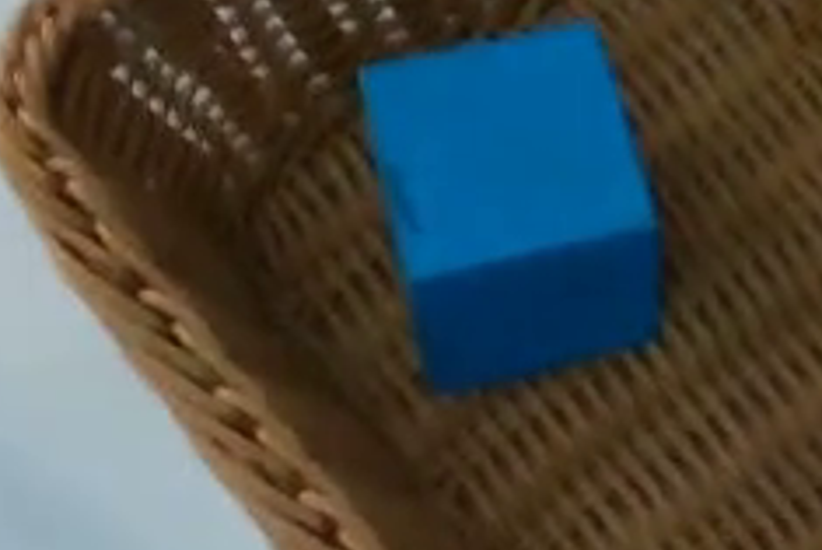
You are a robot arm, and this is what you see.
[request] Verify: width of the blue cube > 0.94 in?
[reply] Yes.
[request] Along the viewing direction, how far away is the blue cube, in inches? Tell me briefly.
[reply] Roughly 15.9 in.
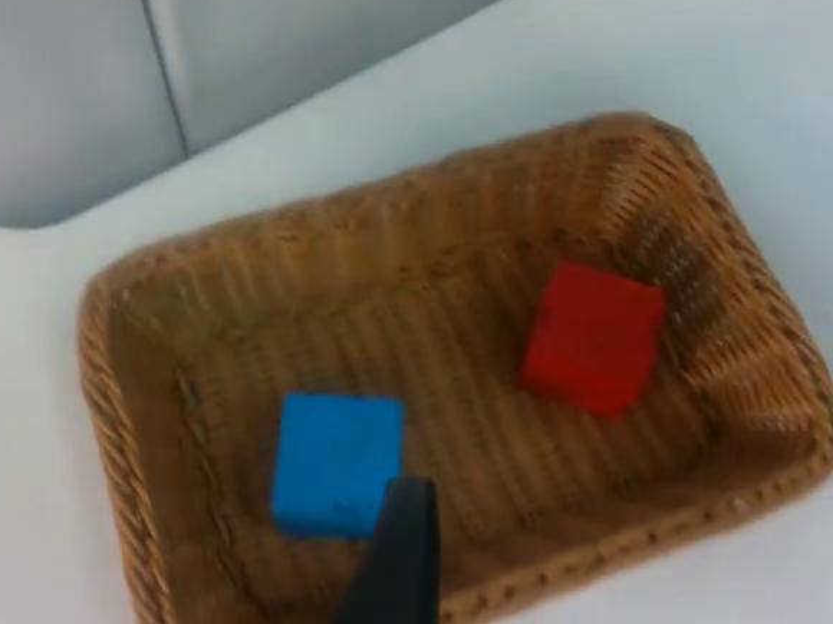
[request] Verify: width of the red cube @ (592, 350) > 1.4 in?
[reply] Yes.
[request] Along the viewing direction, how far away is the blue cube @ (339, 445), in inches? Tell me briefly.
[reply] Roughly 13.9 in.
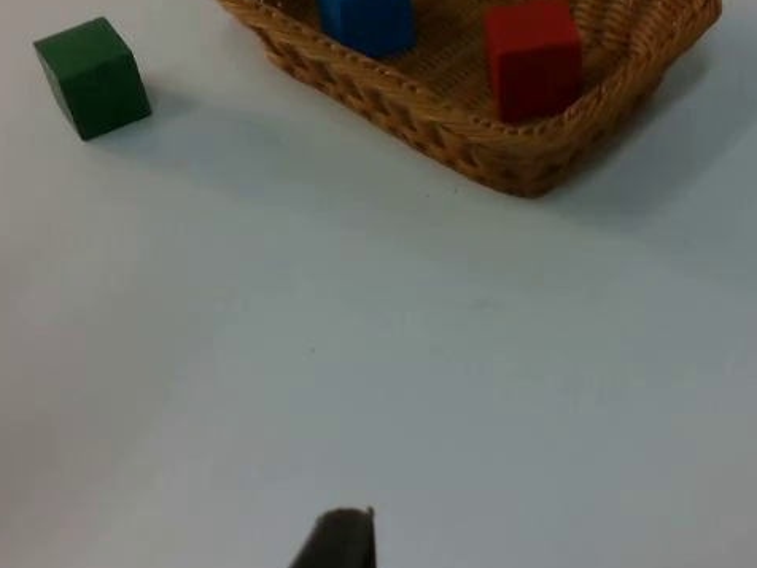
[request] Verify: width of the green cube @ (89, 64) > 4 in?
[reply] No.
[request] Along the viewing direction, how far away is the red cube @ (535, 43), in inches? Tell me briefly.
[reply] Roughly 21.8 in.
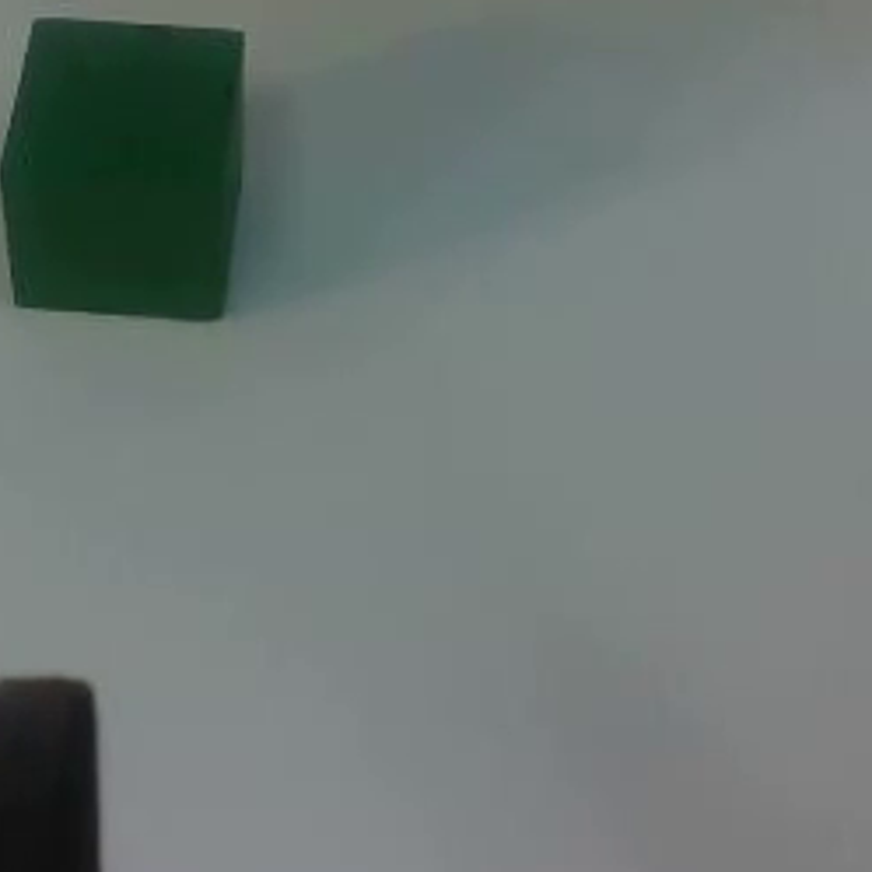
[request] Along the viewing direction, how far away is the green cube, in inches? Tell me briefly.
[reply] Roughly 18.5 in.
